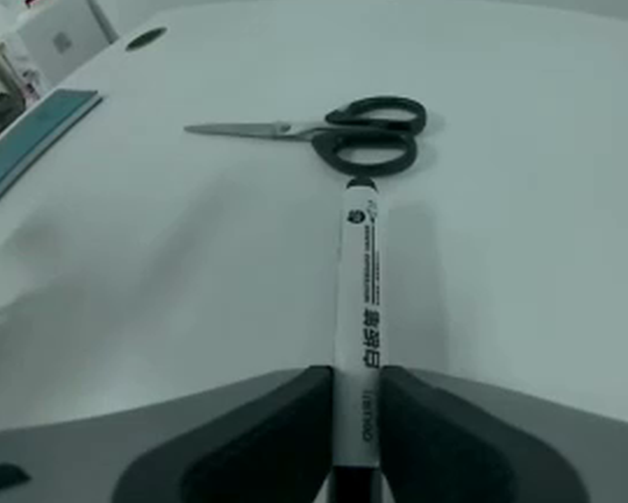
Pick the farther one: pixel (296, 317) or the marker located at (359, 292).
Pixel (296, 317)
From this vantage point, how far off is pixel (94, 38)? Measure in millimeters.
1064 mm
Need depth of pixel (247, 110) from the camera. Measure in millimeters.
249 mm
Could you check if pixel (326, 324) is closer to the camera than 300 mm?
Yep
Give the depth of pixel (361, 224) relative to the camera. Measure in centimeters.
14 cm
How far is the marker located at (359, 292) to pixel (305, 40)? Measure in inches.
11 in
